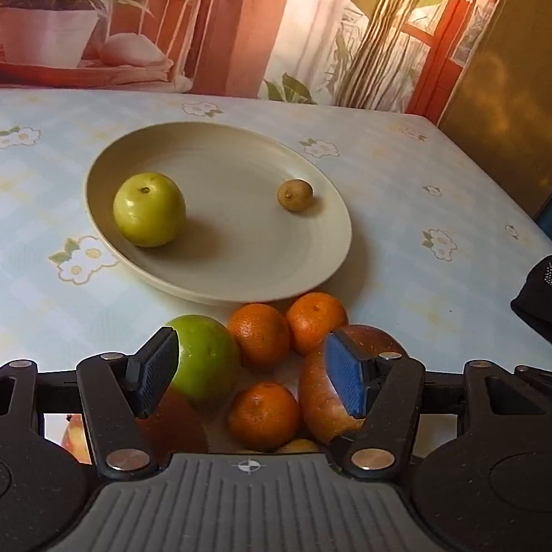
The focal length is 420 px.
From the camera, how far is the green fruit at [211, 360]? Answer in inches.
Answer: 7.2
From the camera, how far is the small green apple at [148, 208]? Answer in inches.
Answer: 9.7
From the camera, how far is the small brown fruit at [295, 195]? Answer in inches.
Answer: 12.7
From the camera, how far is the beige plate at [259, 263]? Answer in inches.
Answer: 11.3
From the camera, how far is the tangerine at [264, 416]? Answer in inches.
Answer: 7.2
